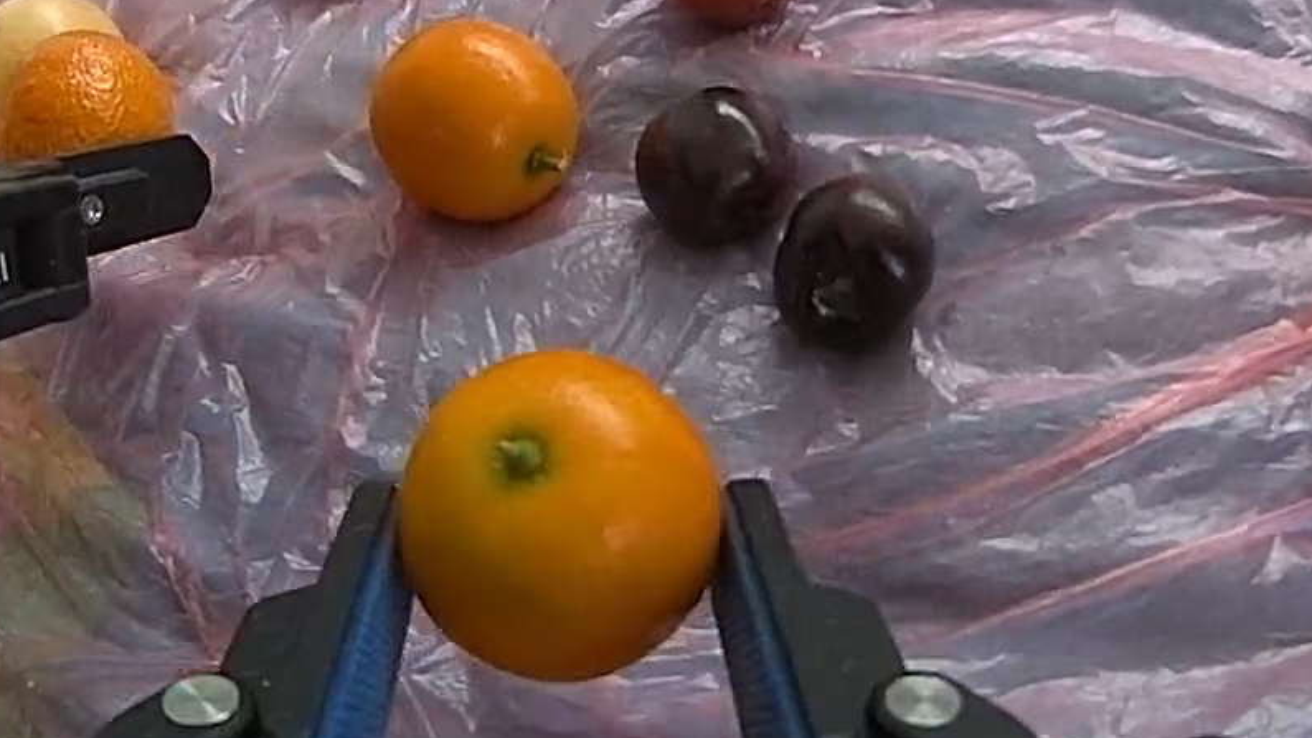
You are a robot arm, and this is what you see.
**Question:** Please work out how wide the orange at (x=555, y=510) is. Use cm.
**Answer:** Looks like 3.5 cm.

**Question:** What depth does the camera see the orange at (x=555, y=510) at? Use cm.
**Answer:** Its depth is about 9.8 cm.

